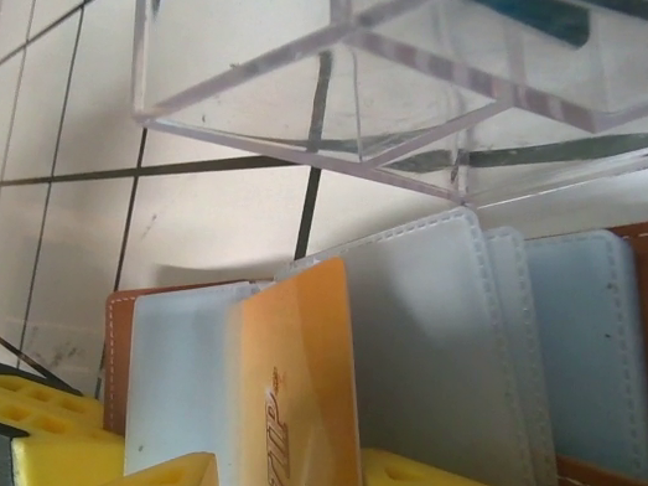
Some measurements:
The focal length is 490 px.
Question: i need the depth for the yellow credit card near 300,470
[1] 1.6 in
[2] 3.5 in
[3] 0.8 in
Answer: [2] 3.5 in

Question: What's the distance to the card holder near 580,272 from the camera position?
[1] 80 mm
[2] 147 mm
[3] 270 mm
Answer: [1] 80 mm

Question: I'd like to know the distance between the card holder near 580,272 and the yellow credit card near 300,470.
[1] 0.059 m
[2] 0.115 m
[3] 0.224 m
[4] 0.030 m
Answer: [1] 0.059 m

